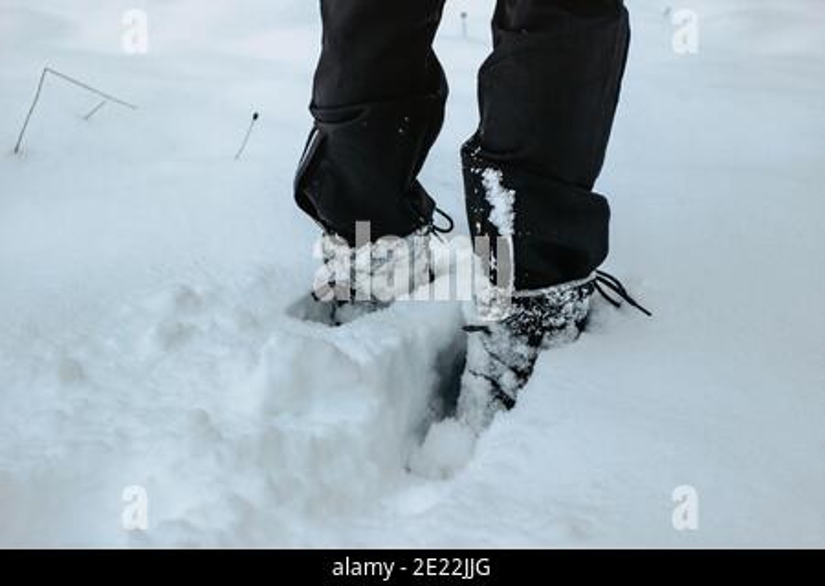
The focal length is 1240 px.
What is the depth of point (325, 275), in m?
1.318
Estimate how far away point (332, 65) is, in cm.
123.6
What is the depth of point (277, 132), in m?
1.634
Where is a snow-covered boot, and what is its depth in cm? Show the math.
Pixel: (525, 343)
Endpoints: (459, 403), (605, 273)
Size in pixels = sqrt((605 - 459)^2 + (403 - 273)^2) = 195 px
Real size: about 19.0 cm
Distance = focal length * real size / size in pixels = 1240 * 19.0 / 195 = 120.8 cm
